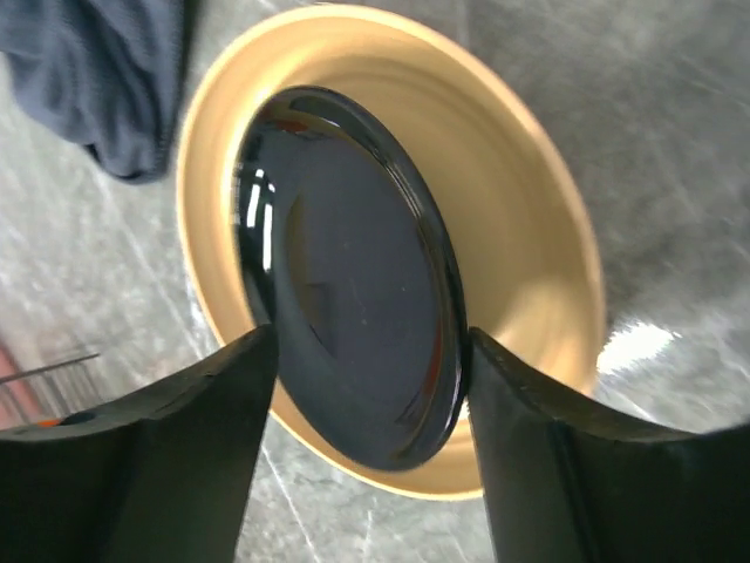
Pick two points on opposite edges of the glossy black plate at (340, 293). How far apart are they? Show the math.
True size ≈ 13.4 cm
Edge pixels: (296, 88), (413, 468)
Size in pixels = √((413 - 296)² + (468 - 88)²) = 398 px
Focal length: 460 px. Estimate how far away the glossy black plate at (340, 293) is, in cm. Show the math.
Distance = focal length · true size / size in pixels = 460 · 13.4 / 398 = 15.5 cm
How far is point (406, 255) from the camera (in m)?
0.138
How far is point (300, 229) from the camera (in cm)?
17.0
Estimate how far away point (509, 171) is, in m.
0.151
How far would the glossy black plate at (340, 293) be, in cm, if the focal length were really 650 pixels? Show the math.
Distance = focal length · true size / size in pixels = 650 · 13.4 / 398 = 21.9 cm
